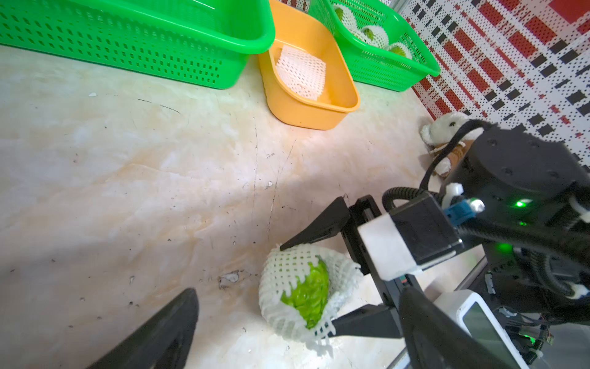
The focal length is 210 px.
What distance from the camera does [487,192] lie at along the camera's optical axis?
0.502 ft

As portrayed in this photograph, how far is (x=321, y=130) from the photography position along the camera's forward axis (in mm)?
381

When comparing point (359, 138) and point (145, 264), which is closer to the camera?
point (145, 264)

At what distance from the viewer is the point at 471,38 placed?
23.26 inches

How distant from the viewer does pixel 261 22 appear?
11.28 inches

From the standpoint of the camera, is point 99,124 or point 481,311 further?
point 481,311

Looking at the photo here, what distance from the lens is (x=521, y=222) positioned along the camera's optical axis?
0.15 meters

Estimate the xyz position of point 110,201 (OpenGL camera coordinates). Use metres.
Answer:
(-0.180, -0.017, -0.198)

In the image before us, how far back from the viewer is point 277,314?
0.17 meters

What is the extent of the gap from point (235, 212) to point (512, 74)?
754mm

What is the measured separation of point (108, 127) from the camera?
228 millimetres

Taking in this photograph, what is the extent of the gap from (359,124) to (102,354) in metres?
0.47

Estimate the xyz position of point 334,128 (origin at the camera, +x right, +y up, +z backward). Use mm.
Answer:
(71, 100, -407)

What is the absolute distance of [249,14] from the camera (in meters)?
0.32

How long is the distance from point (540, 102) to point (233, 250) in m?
0.76

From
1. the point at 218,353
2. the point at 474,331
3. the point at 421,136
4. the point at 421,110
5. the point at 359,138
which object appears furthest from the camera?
the point at 421,110

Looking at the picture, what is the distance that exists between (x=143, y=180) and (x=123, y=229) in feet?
0.16
